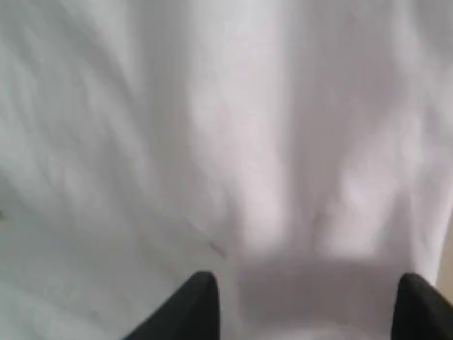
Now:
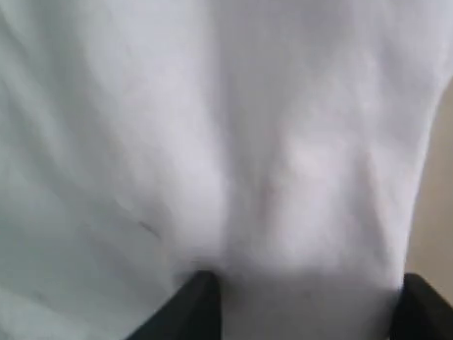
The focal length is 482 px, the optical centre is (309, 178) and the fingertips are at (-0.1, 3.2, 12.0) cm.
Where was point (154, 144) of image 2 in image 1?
[231, 179]
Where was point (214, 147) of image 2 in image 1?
[279, 183]
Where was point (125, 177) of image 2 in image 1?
[204, 202]
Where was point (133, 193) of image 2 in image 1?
[208, 216]
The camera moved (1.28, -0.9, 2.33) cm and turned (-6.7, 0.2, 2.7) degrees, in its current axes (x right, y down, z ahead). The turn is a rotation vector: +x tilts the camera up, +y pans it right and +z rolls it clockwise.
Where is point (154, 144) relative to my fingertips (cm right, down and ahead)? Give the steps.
Match in image 1: (231, 179)
Lens distortion: small
Corrected for the turn = (231, 179) rotated by (6.7, -0.2, -2.7) degrees = (228, 126)
Parallax in x = 228 - 154 = 74 px
Pixels from centre = 228 - 309 = -81 px
Depth = (focal length × move right - pixels from centre × move ahead) / parallax = (482 × 1.28 - (-81) × 2.33) / 74 = (616.96 - (-188.73)) / 74 = 805.69 / 74 = 10.9 cm
Right of the camera = (x - centre x) × depth / focal length = (154 - 309) × 10.9 / 482 = -3.5 cm
Down from the camera = (y - centre y) × depth / focal length = (144 - 178) × 10.9 / 482 = -0.8 cm
Offset = (right, down, depth) - fingertips = (-3.5, -0.8, 10.9) - (-0.1, 3.2, 12.0) = (-3.4, -4.0, -1.1) cm
Between the fingers? no
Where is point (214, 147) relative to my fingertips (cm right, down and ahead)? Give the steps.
Match in image 1: (279, 183)
Lens distortion: small
Corrected for the turn = (279, 183) rotated by (6.7, -0.2, -2.7) degrees = (276, 128)
Parallax in x = 276 - 214 = 62 px
Pixels from centre = 276 - 309 = -33 px
Depth = (focal length × move right - pixels from centre × move ahead) / parallax = (482 × 1.28 - (-33) × 2.33) / 62 = (616.96 - (-76.89)) / 62 = 693.85 / 62 = 11.2 cm
Right of the camera = (x - centre x) × depth / focal length = (214 - 309) × 11.2 / 482 = -2.2 cm
Down from the camera = (y - centre y) × depth / focal length = (147 - 178) × 11.2 / 482 = -0.7 cm
Offset = (right, down, depth) - fingertips = (-2.2, -0.7, 11.2) - (-0.1, 3.2, 12.0) = (-2.1, -3.9, -0.8) cm
Between the fingers? no
